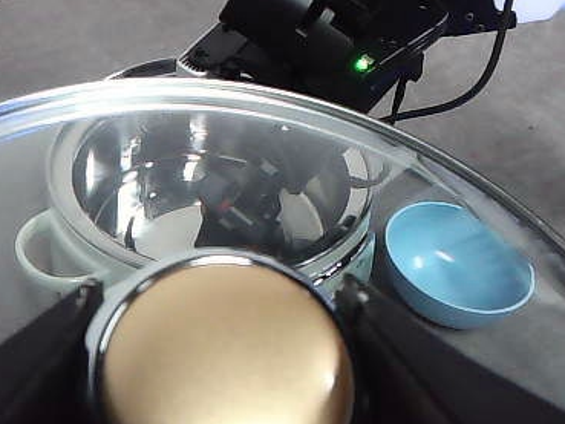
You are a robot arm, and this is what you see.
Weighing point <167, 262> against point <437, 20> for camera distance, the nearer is point <167, 262>.
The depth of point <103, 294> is 0.12 metres.
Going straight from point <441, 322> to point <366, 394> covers 0.46 metres.
